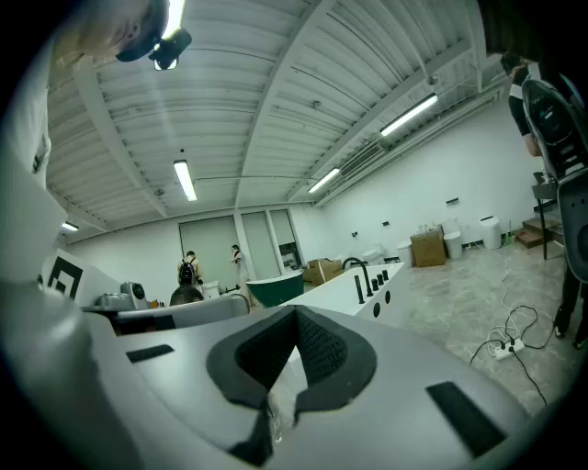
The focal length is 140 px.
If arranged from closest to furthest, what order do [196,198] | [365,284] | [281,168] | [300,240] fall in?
[365,284] → [196,198] → [281,168] → [300,240]

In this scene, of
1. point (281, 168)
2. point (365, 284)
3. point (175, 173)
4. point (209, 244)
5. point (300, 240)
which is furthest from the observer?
point (300, 240)

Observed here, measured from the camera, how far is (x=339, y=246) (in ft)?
16.926

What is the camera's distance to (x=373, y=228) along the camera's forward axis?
3851 mm

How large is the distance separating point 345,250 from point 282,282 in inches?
123.65

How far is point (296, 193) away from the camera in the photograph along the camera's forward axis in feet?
13.298

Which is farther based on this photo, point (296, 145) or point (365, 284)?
point (296, 145)

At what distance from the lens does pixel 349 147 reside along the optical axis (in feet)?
8.926

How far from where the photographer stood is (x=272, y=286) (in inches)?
100.49

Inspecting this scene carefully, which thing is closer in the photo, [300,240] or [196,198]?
[196,198]

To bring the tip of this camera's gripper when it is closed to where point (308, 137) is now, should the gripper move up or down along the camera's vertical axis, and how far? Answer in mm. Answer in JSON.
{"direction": "up", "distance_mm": 1850}

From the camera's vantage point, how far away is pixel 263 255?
4.142 meters

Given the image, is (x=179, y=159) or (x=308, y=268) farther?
(x=308, y=268)

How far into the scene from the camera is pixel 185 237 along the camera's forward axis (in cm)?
321.9

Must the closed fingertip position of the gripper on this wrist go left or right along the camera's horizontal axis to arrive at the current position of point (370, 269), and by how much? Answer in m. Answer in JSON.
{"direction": "right", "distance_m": 0.959}

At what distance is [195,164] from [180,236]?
2195 mm

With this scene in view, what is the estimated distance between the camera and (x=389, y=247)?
353.3cm

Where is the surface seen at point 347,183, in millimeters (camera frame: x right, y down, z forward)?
(1544, -1537, 3780)

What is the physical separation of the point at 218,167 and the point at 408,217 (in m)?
4.473

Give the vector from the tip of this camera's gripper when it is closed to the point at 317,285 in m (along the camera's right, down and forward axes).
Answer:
(0.603, 1.301, 3.445)

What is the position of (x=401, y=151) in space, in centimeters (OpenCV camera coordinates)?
(243.6, -192.9, 240.3)

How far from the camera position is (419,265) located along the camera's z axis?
2.200 metres

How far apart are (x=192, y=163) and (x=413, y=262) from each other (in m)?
4.698

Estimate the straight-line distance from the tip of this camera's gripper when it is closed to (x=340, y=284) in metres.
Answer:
1.724

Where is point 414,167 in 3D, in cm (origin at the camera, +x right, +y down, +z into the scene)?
(285.8, -162.5, 249.9)

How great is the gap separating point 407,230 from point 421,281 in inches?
69.97

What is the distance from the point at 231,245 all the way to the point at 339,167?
11.823 feet
